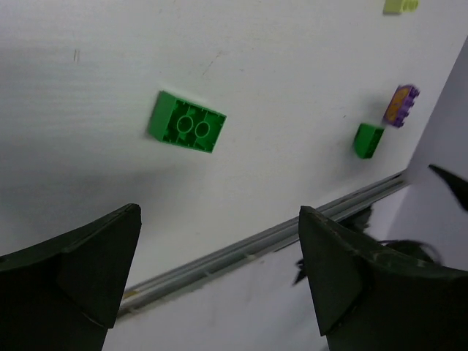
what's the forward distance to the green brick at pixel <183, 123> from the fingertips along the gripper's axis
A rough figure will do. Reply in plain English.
The green brick at pixel <183, 123> is 8 cm ahead.

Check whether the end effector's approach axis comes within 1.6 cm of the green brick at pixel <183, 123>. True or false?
false

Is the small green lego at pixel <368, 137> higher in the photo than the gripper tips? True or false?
True.

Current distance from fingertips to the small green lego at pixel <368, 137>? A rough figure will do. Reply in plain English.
My estimate: 33 cm.

